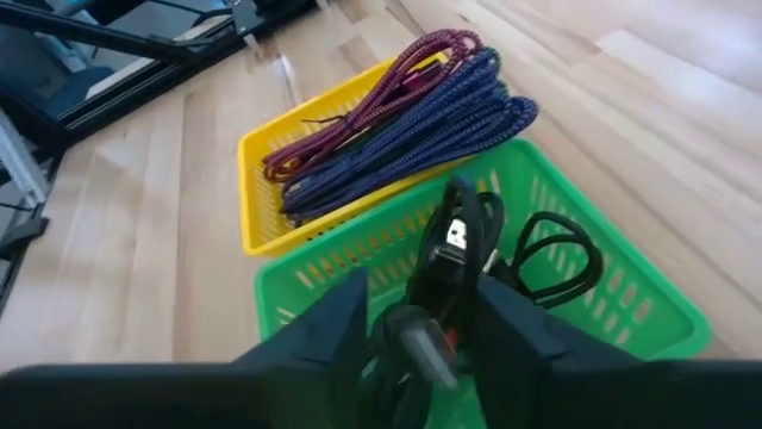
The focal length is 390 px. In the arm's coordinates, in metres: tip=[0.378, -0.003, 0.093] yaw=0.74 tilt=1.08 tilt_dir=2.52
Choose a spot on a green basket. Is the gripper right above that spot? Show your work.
Green basket: at (634, 311)
Going straight down, the gripper lands at: (477, 382)
Offset right in the image ≈ 0.066 m
Offset up in the image ≈ 0.007 m
Image right, in the arm's axes = (cos(yaw), sin(yaw)) = (cos(0.74), sin(0.74)) = (0.738, 0.674)
Image up, in the arm's axes = (-sin(yaw), cos(yaw)) = (-0.674, 0.738)
Move = offset right × image right + offset up × image up = 0.066 × (0.738, 0.674) + 0.007 × (-0.674, 0.738) = (0.044, 0.050) m
Target = tip + move = (0.378, -0.003) + (0.044, 0.050) = (0.422, 0.047) m
Length of the move = √(0.044² + 0.050²) = 0.067 m
Lined up (within 0.02 m)? 0.067 ≥ 0.02, so no
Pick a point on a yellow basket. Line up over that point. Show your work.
Yellow basket: at (281, 132)
Going straight down, the gripper lands at: (477, 382)
Offset right in the image ≈ -0.104 m
Offset up in the image ≈ 0.167 m
Image right, in the arm's axes = (cos(yaw), sin(yaw)) = (cos(0.74), sin(0.74)) = (0.738, 0.674)
Image up, in the arm's axes = (-sin(yaw), cos(yaw)) = (-0.674, 0.738)
Move = offset right × image right + offset up × image up = -0.104 × (0.738, 0.674) + 0.167 × (-0.674, 0.738) = (-0.189, 0.053) m
Target = tip + move = (0.378, -0.003) + (-0.189, 0.053) = (0.189, 0.050) m
Length of the move = √((-0.189)² + 0.053²) = 0.196 m
Lined up before moving (within 0.02 m)? 0.196 ≥ 0.02, so no
